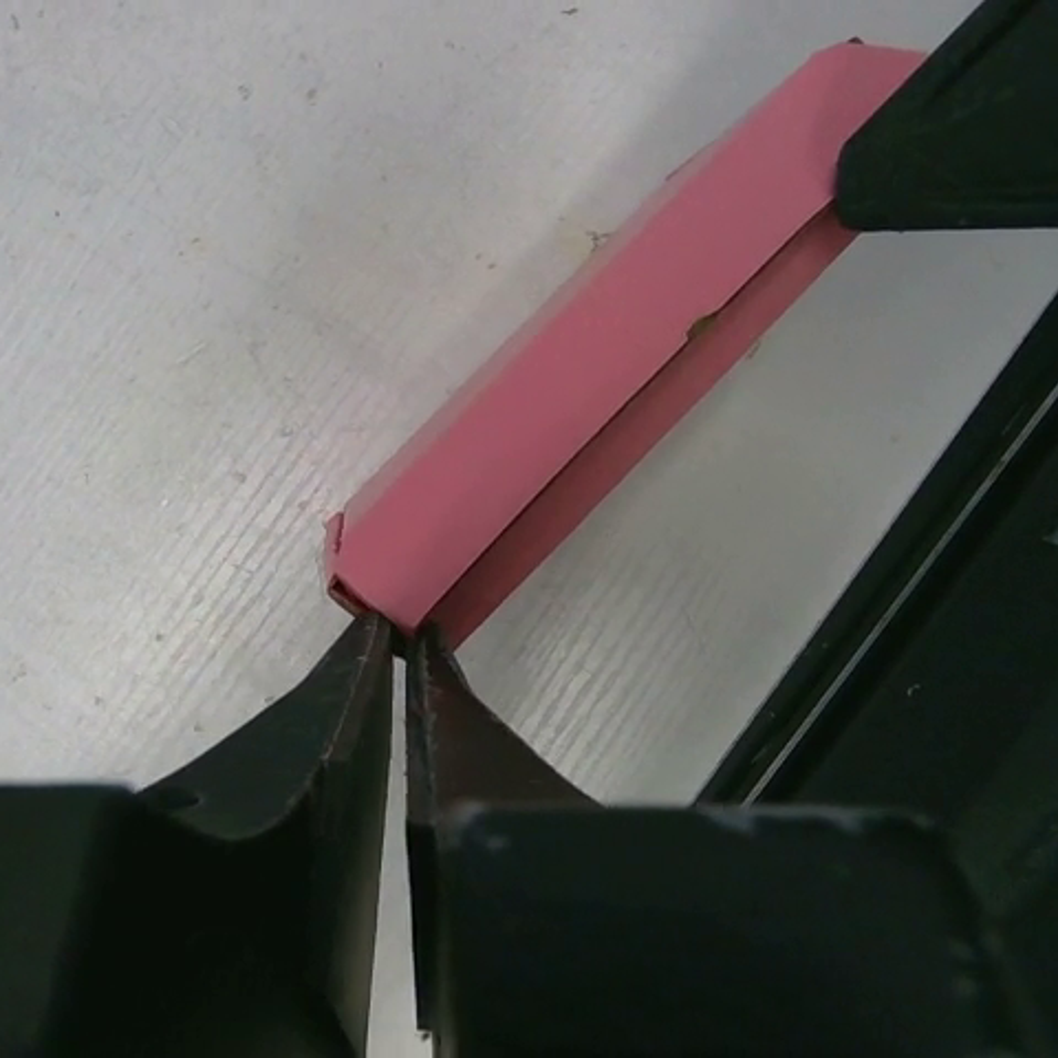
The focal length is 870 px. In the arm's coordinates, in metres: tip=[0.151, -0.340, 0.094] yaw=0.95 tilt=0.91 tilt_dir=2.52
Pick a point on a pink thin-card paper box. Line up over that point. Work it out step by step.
Pink thin-card paper box: pixel (605, 369)
Where the gripper would land: (412, 611)
Error right in the image ~ 0.034 m
Error up in the image ~ 0.045 m
Image right, in the arm's axes = (cos(yaw), sin(yaw)) = (cos(0.95), sin(0.95)) = (0.582, 0.813)
Image up, in the arm's axes = (-sin(yaw), cos(yaw)) = (-0.813, 0.582)
Move = error right * image right + error up * image up = 0.034 * (0.582, 0.813) + 0.045 * (-0.813, 0.582) = (-0.017, 0.054) m
Target = tip + move = (0.151, -0.340) + (-0.017, 0.054) = (0.134, -0.286) m
Distance to move = sqrt((-0.017)**2 + 0.054**2) = 0.057 m
Lined up before the move (within 0.02 m)? 0.057 >= 0.02, so no
